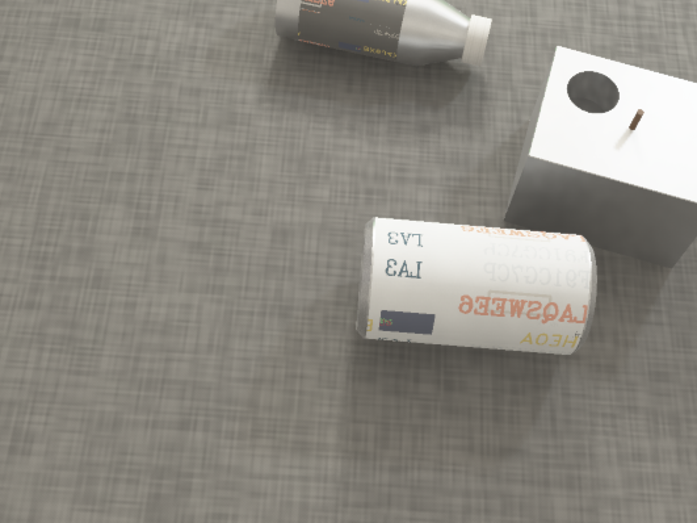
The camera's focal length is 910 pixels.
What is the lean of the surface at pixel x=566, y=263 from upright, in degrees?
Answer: 88°.
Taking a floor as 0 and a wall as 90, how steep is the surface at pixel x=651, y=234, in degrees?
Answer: 90°.
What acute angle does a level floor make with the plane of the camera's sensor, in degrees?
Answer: 29°.
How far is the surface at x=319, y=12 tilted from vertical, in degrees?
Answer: 39°.
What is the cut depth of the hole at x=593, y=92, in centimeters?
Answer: 2.4 cm.
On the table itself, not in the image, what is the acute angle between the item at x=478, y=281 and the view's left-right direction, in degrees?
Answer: 4°.
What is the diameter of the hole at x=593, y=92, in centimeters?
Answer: 3.1 cm.
